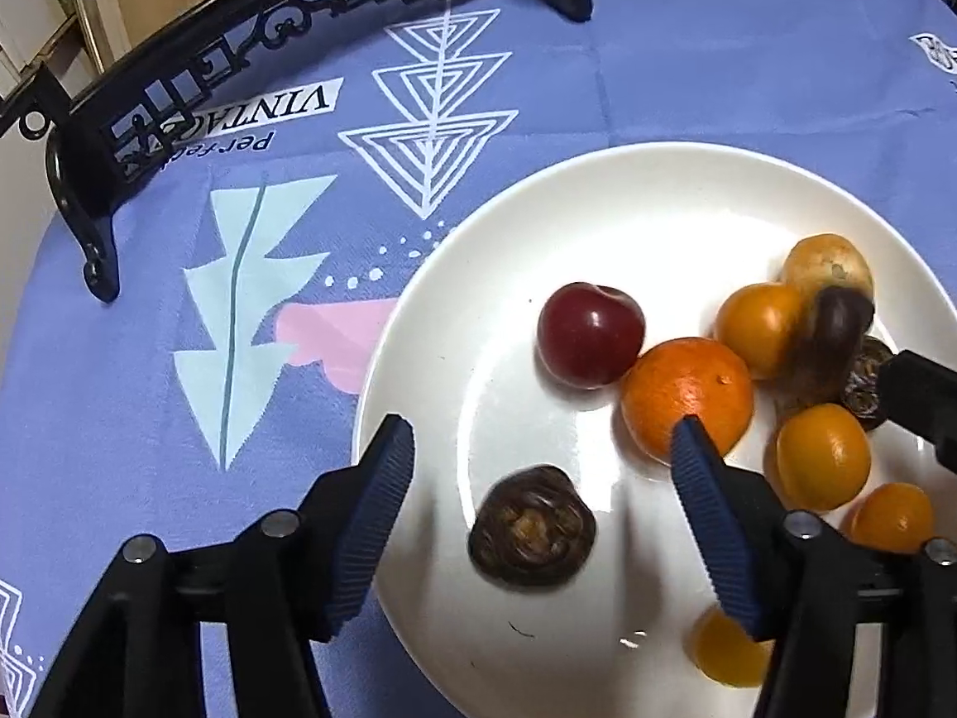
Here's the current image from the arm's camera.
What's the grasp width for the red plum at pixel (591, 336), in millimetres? 37 mm.
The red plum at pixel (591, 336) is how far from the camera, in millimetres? 169 mm.
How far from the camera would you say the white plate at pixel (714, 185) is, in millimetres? 215 mm.
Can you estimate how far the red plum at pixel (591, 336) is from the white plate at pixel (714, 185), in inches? 3.9 in.
